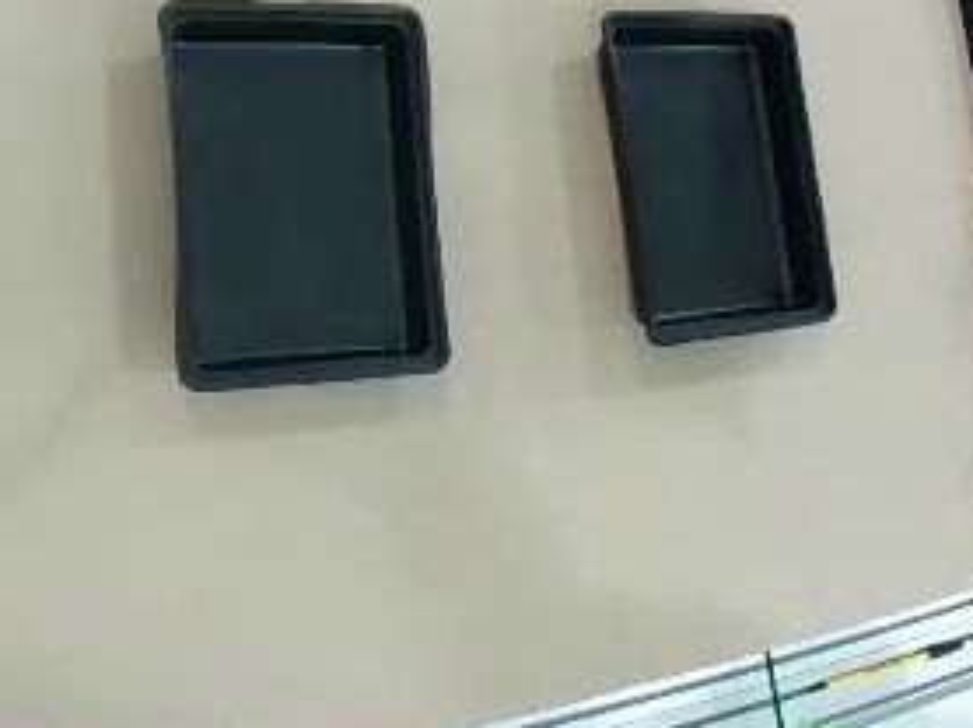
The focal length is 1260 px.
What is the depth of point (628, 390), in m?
0.715
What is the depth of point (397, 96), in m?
0.649
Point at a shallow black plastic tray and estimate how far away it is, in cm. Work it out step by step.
Pixel: (309, 278)
Opposite edges: (176, 198), (431, 186)
Size in pixels = sqrt((431 - 176)**2 + (198 - 186)**2) = 255 px
True size ~ 13.1 cm
Distance from the camera = focal length * true size / size in pixels = 1260 * 13.1 / 255 = 64.7 cm
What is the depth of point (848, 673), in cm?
94.4
